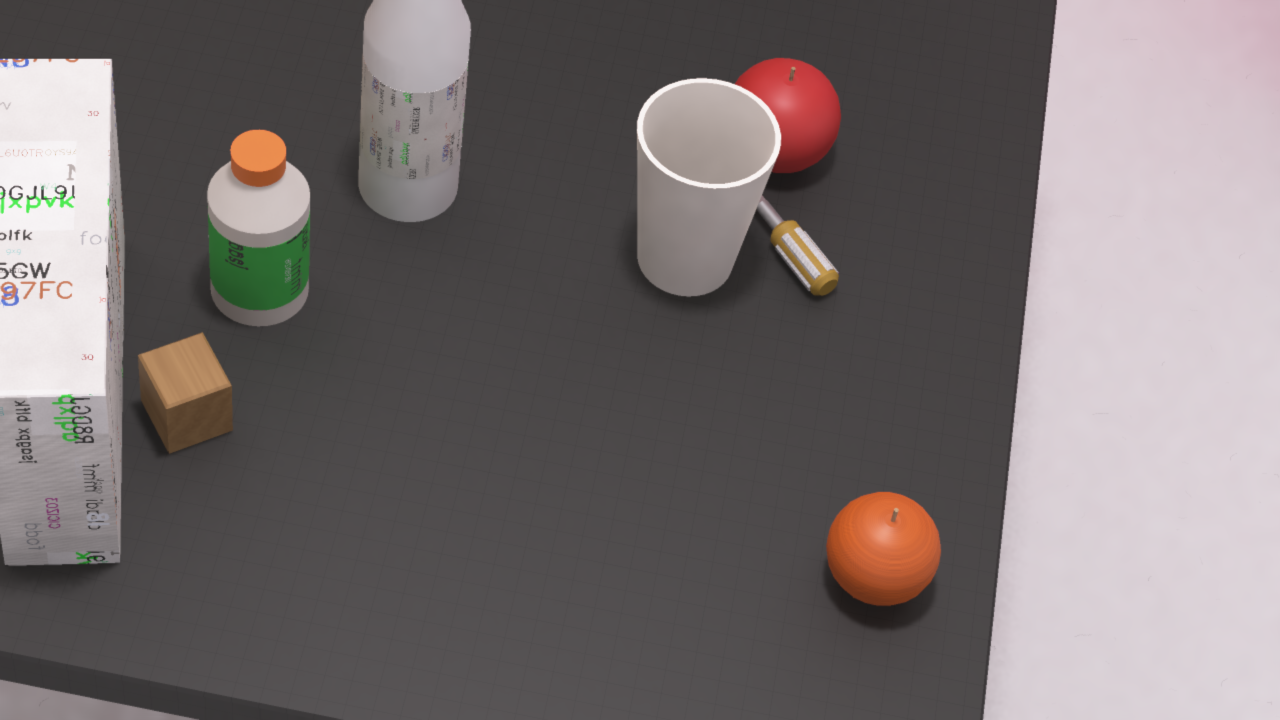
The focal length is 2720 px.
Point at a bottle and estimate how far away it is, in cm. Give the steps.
Location: (259, 232)
Endpoints: (208, 228), (309, 228)
Size in the image = 309 - 208 = 101 px
True size ~ 5.6 cm
Distance from the camera = focal length * true size / size in the image = 2720 * 5.6 / 101 = 150.8 cm
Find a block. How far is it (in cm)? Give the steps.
Location: (185, 392)
Endpoints: (168, 344), (203, 440)
Size in the image = sqrt((203 - 168)**2 + (440 - 344)**2) = 102 px
True size ~ 5.7 cm
Distance from the camera = focal length * true size / size in the image = 2720 * 5.7 / 102 = 152.0 cm
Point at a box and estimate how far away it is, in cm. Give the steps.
Location: (60, 313)
Endpoints: (62, 59), (62, 563)
Size in the image = 563 - 59 = 504 px
True size ~ 27.0 cm
Distance from the camera = focal length * true size / size in the image = 2720 * 27.0 / 504 = 145.7 cm
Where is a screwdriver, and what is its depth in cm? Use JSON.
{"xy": [799, 252], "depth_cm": 161.3}
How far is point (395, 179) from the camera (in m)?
1.590
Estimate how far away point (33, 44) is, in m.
1.672
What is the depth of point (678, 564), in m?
1.498
